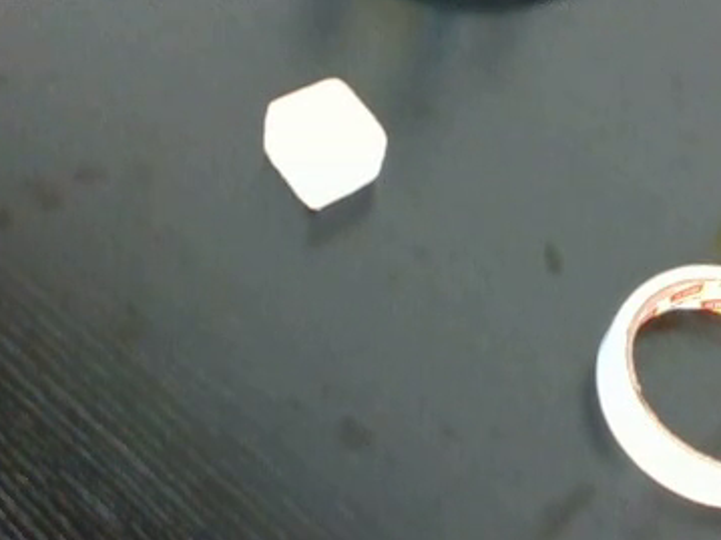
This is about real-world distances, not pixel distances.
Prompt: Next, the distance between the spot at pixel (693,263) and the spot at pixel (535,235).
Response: 2.6 inches

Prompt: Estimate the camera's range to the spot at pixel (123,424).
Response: 16.2 inches

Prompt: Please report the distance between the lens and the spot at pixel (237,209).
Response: 18.4 inches

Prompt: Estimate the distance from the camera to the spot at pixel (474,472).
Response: 16.6 inches

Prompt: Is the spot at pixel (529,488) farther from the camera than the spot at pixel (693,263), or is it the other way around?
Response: the spot at pixel (693,263)

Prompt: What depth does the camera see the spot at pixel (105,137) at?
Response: 18.7 inches

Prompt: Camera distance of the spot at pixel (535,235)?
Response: 19.1 inches

